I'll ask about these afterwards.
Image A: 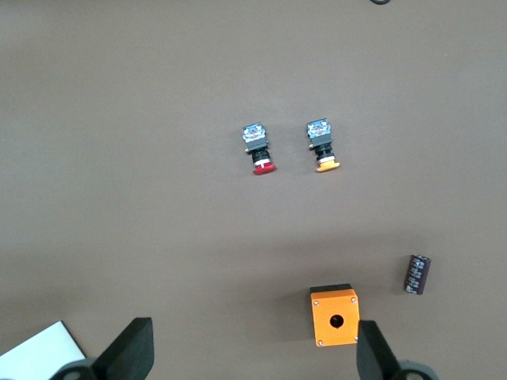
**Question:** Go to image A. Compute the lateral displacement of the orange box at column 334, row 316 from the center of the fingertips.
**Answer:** 100 mm to the right

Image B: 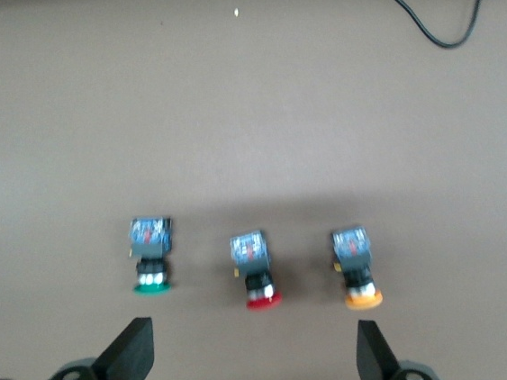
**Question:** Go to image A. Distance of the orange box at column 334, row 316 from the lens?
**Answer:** 560 mm

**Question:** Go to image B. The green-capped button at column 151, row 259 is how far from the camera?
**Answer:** 359 mm

